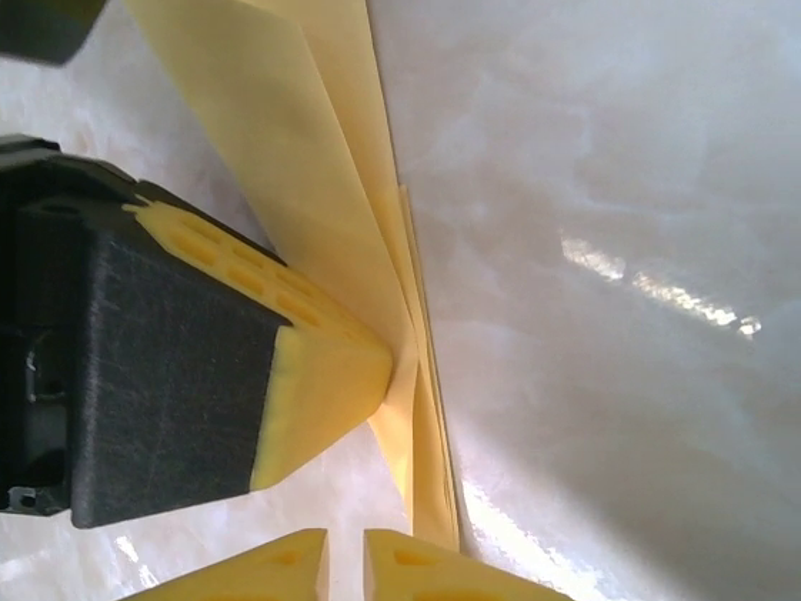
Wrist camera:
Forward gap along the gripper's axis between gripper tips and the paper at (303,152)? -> 8.5 centimetres
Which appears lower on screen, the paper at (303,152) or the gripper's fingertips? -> the gripper's fingertips
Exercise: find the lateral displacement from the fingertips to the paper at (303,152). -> left by 1.1 centimetres
